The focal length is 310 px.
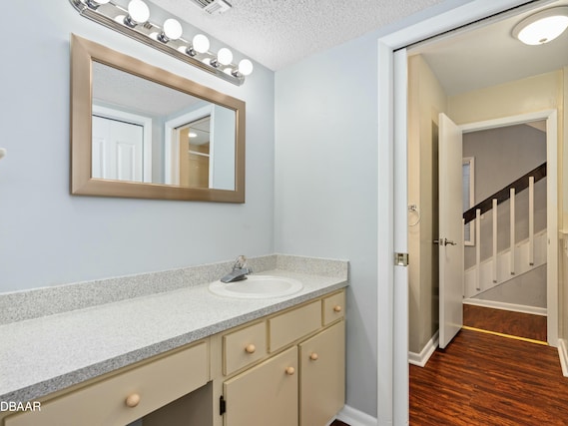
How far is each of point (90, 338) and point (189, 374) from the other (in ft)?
1.03

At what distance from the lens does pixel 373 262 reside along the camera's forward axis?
1643 millimetres

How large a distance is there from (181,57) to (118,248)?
96 centimetres

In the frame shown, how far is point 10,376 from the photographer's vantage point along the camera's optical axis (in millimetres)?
670

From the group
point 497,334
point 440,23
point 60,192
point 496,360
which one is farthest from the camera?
point 497,334

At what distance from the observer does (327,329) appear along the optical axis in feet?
5.14

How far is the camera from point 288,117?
2.01 metres

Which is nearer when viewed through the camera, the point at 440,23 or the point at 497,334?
the point at 440,23

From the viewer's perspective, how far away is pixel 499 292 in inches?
152

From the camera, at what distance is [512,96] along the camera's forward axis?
2817mm

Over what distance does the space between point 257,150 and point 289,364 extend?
4.13ft

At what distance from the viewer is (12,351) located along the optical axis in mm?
799

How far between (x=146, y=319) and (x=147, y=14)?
1224 millimetres

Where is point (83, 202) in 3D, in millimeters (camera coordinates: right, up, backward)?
(-798, 44, -1201)

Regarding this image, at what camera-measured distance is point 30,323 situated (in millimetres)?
1013

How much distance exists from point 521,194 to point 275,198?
3.50 metres

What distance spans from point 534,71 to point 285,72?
2202 millimetres

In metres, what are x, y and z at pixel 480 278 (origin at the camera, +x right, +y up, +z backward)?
(2.54, -0.85, -3.98)

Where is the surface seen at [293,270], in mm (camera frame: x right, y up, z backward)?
(63, -370, -1954)

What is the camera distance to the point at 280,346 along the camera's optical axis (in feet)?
4.23

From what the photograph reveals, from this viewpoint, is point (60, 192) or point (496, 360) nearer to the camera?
point (60, 192)

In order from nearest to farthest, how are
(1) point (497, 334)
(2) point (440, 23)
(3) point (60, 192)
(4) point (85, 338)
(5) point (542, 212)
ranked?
(4) point (85, 338) → (3) point (60, 192) → (2) point (440, 23) → (1) point (497, 334) → (5) point (542, 212)

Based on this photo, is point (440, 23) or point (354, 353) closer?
point (440, 23)
